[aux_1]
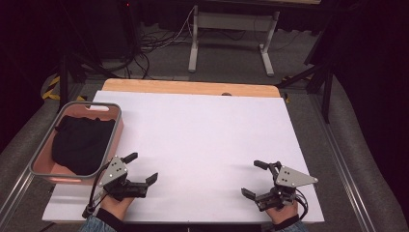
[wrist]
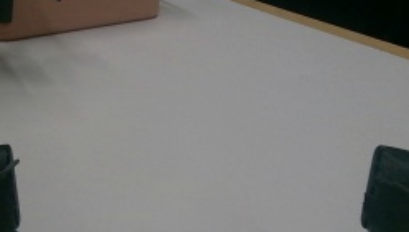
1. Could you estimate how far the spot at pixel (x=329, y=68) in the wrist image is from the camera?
Maybe 42.0 centimetres.
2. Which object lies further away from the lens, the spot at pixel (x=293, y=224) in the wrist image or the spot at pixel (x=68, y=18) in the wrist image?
The spot at pixel (x=68, y=18) in the wrist image, by depth.
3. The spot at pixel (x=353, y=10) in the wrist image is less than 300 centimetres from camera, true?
yes
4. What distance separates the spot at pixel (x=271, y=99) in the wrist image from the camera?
It's 34.8 centimetres away.
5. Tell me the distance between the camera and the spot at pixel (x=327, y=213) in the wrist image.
About 22.3 centimetres from the camera.
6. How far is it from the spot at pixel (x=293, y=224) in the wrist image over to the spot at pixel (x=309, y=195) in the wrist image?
They're about 3.1 centimetres apart.
